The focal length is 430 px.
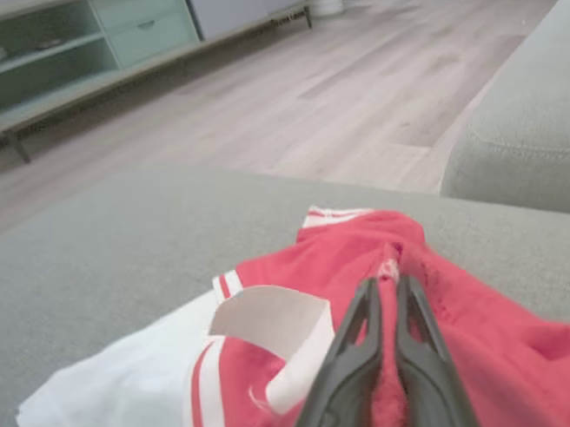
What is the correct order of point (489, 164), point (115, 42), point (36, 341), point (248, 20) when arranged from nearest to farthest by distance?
1. point (36, 341)
2. point (489, 164)
3. point (115, 42)
4. point (248, 20)

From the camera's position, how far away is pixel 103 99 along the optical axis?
2.477m

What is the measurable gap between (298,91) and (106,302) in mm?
1718

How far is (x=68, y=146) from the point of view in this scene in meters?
1.977

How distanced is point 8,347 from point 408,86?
1.638m

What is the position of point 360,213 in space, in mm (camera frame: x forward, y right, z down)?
(268, 47, -1)

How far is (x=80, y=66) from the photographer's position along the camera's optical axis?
2188 mm

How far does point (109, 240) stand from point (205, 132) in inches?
55.18

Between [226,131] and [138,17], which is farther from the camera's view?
[138,17]

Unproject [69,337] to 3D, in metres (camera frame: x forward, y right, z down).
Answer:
(0.290, -0.130, 0.077)

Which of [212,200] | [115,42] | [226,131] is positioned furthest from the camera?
[115,42]

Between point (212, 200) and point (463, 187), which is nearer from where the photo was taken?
point (212, 200)

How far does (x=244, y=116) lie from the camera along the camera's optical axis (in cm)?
181.1

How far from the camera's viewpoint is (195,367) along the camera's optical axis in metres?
0.193

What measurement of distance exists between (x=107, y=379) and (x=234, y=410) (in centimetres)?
8.0

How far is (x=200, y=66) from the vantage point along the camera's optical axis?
2.699 metres

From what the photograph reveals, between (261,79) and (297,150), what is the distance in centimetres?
91.5

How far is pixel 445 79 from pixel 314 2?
1835 mm

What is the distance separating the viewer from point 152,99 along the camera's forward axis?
2305 mm

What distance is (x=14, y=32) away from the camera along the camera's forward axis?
1.973 m

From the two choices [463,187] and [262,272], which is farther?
[463,187]

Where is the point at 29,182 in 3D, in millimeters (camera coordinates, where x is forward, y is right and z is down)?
(1738, -882, -100)

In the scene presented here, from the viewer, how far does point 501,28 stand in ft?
6.984
